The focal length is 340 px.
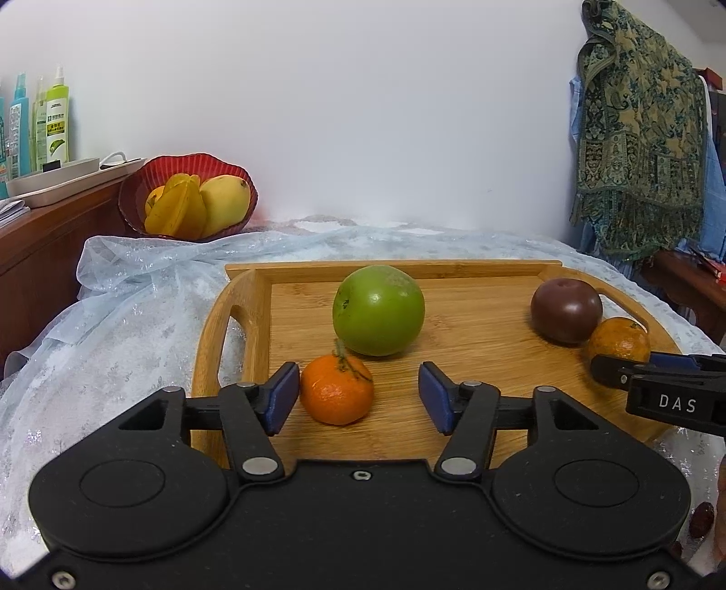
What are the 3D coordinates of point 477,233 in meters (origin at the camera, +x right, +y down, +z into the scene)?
(0.208, -0.094, 0.581)

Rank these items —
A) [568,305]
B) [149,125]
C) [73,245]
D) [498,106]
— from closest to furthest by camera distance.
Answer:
[568,305]
[73,245]
[149,125]
[498,106]

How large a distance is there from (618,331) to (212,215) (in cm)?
46.1

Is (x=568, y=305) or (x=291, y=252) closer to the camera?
(x=568, y=305)

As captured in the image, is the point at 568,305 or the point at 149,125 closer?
the point at 568,305

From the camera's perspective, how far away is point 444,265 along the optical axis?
0.34 metres

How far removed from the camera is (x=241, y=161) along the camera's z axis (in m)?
0.58

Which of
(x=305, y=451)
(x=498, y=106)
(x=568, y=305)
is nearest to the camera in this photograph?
(x=305, y=451)

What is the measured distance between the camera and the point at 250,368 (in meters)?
0.19

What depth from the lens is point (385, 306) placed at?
0.20 metres

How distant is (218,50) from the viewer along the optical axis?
473 mm

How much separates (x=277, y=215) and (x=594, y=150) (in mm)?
724

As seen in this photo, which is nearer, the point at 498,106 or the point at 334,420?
the point at 334,420

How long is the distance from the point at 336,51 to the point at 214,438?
2.066ft

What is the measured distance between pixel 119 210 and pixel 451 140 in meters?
0.60

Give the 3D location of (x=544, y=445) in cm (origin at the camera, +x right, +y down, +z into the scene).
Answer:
(4.0, 3.5, 6.1)

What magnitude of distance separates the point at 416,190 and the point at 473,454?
2.102 ft

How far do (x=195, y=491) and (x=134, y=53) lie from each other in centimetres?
75.0

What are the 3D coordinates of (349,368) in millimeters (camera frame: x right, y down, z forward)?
(-6, 43, 171)

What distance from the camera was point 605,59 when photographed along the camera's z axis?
1.611ft

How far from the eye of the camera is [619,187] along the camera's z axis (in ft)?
1.77

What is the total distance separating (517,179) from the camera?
26.50 inches

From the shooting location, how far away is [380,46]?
51.7 cm
